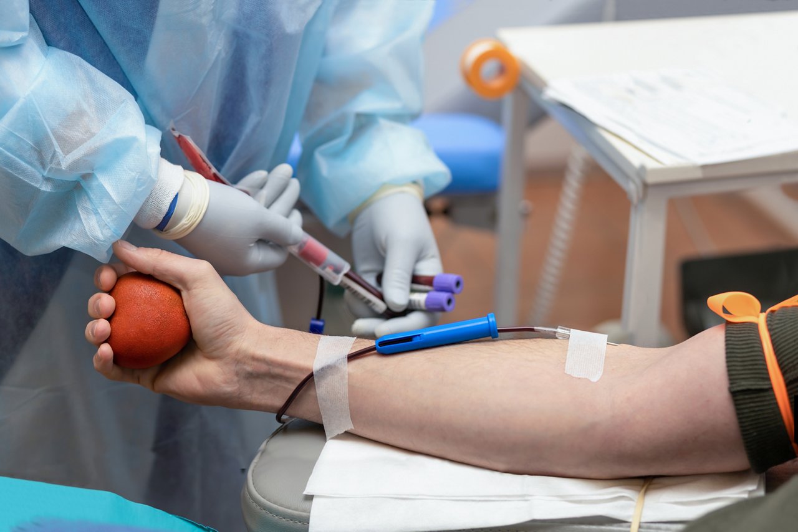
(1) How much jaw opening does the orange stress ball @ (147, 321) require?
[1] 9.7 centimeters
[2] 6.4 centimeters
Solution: [2]
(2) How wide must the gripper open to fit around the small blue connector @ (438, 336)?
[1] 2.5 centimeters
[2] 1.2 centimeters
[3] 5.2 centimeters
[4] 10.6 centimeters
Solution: [2]
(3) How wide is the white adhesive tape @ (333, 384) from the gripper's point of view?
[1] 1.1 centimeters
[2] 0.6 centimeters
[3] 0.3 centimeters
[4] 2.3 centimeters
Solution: [4]
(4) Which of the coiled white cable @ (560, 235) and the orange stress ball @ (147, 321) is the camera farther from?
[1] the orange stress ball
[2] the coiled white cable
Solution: [2]
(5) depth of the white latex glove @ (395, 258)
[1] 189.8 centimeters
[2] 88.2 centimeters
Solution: [2]
